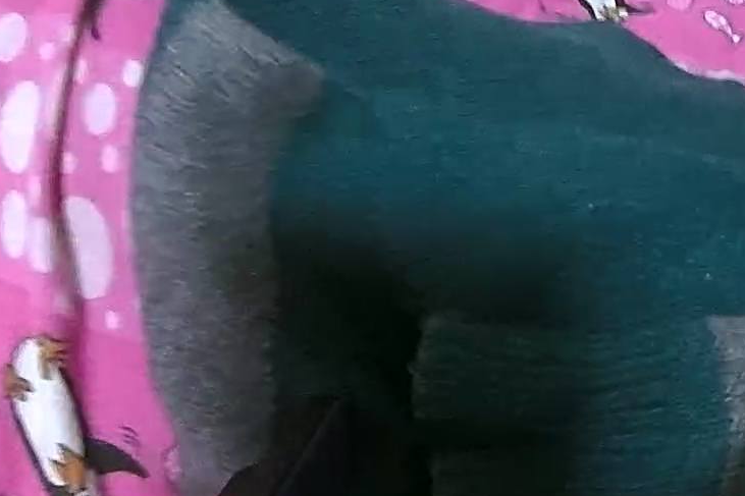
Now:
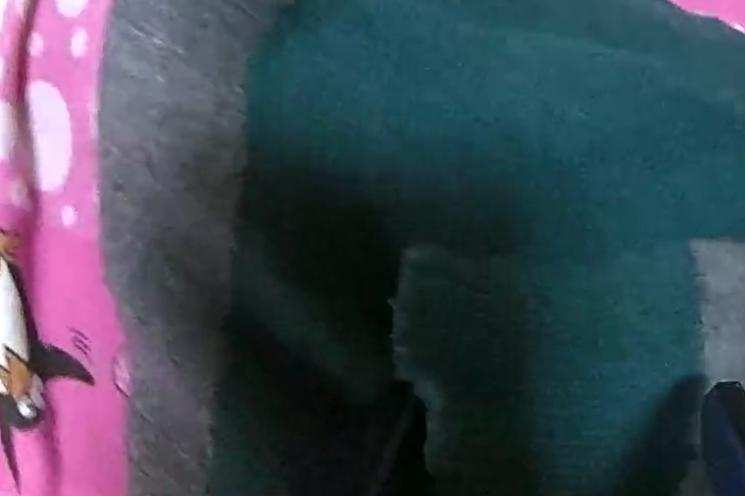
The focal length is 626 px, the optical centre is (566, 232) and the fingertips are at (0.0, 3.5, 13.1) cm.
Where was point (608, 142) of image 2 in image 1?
[627, 229]
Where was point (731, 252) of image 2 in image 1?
out of view
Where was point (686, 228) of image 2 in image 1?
[705, 305]
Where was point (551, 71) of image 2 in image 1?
[567, 166]
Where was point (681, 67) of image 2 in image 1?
[698, 143]
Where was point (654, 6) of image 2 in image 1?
[670, 82]
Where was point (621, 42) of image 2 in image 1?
[636, 123]
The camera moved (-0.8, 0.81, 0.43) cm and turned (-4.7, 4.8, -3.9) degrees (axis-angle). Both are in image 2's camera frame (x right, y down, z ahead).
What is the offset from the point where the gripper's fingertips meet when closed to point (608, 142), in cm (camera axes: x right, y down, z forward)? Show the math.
Match in image 1: (627, 229)
Lens distortion: small
With the camera's turn undone = (627, 229) rotated by (4.7, -4.8, 3.9) degrees = (576, 180)
Shift in y = 180 − 142 = 38 px
Pixels from centre = 180 − 232 = -52 px
Depth = (focal length × move down − pixels from centre × move ahead) ÷ shift = (626 × 0.81 − (-52) × 0.43) ÷ 38 = (507.06 − (-22.36)) ÷ 38 = 529.42 ÷ 38 = 13.9 cm
Right of the camera = (x − centre x) × depth ÷ focal length = (608 − 566) × 13.9 ÷ 626 = 0.9 cm
Down from the camera = (y − centre y) × depth ÷ focal length = (142 − 232) × 13.9 ÷ 626 = -2.0 cm
From the fingertips = (right, down, depth) − fingertips = (0.9, -2.0, 13.9) − (0.0, 3.5, 13.1) = (0.9, -5.5, 0.8) cm
Between the fingers? no
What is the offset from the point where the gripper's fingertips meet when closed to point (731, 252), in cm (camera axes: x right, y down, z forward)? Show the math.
Match in image 1: out of view, so can't triangulate
Depth by eye ≈ 13.8 cm
Right of the camera = (x − centre x) × depth ÷ focal length = (731 − 566) × 13.8 ÷ 626 = 3.6 cm
Down from the camera = (y − centre y) × depth ÷ focal length = (252 − 232) × 13.8 ÷ 626 = 0.4 cm
From the fingertips = (right, down, depth) − fingertips = (3.6, 0.4, 13.8) − (0.0, 3.5, 13.1) = (3.6, -3.1, 0.7) cm
Between the fingers? no
